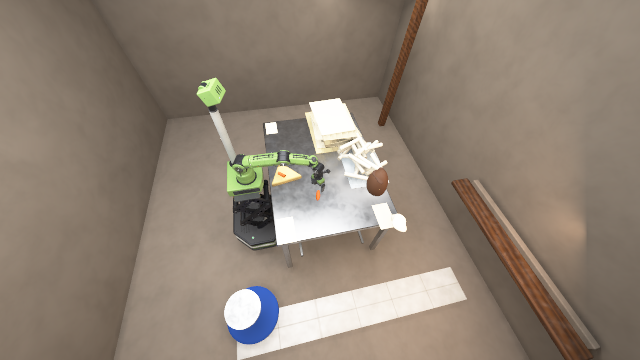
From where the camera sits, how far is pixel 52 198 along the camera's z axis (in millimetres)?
1554

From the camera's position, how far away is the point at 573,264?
152.0 cm

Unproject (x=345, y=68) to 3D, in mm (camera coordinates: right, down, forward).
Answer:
(373, -1630, 3370)

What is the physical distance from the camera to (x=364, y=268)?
2.303m

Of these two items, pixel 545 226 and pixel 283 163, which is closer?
pixel 283 163

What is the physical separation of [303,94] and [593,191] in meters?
3.215

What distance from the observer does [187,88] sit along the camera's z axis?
3109 millimetres

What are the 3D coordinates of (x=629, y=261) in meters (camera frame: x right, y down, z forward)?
(1.695, 0.446, 1.262)

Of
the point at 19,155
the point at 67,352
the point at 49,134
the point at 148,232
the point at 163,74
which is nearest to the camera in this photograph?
the point at 19,155

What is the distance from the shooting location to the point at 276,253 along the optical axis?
2354 mm

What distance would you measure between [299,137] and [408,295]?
1.822 m

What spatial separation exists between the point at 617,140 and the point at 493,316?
66.83 inches

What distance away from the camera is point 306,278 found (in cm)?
222.9

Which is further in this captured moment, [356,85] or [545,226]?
[356,85]

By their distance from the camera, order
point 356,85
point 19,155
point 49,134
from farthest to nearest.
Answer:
point 356,85, point 49,134, point 19,155

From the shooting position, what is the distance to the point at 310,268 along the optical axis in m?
2.283

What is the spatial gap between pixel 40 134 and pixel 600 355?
3905 mm

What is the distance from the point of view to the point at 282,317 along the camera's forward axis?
79.81 inches

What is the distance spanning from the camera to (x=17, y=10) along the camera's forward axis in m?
1.521

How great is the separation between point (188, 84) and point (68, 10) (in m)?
1.201

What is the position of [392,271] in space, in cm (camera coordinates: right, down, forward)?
(72.2, 91.2, 229.6)

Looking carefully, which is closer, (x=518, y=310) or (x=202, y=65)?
(x=518, y=310)

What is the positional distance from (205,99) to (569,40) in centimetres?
213.8
